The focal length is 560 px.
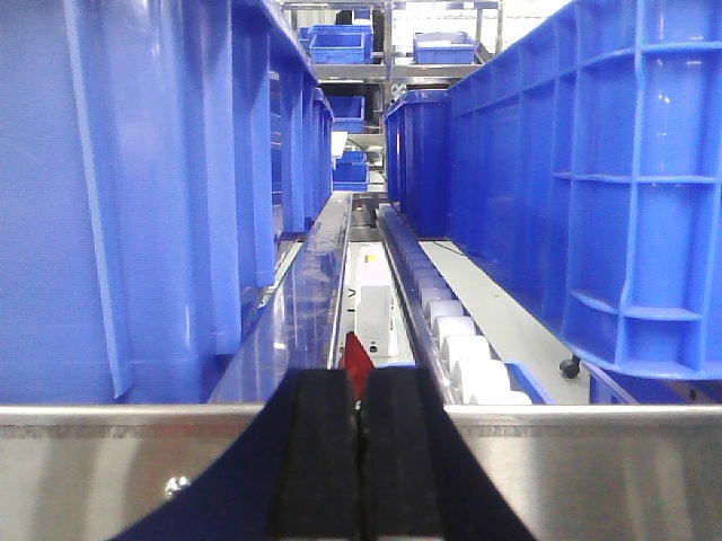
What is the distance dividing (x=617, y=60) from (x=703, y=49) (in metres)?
0.03

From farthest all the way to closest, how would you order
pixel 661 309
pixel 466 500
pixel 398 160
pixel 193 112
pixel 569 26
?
pixel 398 160, pixel 569 26, pixel 661 309, pixel 193 112, pixel 466 500

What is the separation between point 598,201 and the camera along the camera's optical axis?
24.5 centimetres

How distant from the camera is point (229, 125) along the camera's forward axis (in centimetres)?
22.1

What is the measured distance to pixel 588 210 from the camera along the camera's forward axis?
254mm

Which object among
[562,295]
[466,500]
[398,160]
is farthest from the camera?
[398,160]

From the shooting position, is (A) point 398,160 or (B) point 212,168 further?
(A) point 398,160

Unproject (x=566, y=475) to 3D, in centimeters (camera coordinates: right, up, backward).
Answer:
(7.0, -7.4, -18.0)

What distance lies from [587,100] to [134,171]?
19.0 centimetres

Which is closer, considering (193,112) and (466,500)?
(466,500)

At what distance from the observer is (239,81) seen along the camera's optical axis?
11.12 inches

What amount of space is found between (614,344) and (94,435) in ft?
0.66

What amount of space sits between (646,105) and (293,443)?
7.93 inches

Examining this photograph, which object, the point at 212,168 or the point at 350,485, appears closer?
the point at 350,485

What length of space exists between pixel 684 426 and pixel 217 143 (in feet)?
0.65

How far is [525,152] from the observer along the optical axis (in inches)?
13.70

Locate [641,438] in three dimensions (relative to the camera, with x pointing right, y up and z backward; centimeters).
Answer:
(9.7, -6.4, -18.7)

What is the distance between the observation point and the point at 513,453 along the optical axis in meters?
0.18

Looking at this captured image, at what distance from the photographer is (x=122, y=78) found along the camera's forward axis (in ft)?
0.63

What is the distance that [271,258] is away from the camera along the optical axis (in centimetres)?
31.8

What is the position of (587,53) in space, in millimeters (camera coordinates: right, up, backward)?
(103, 82, -242)

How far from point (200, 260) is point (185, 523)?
0.16 m

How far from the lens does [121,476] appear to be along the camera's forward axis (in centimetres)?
16.3
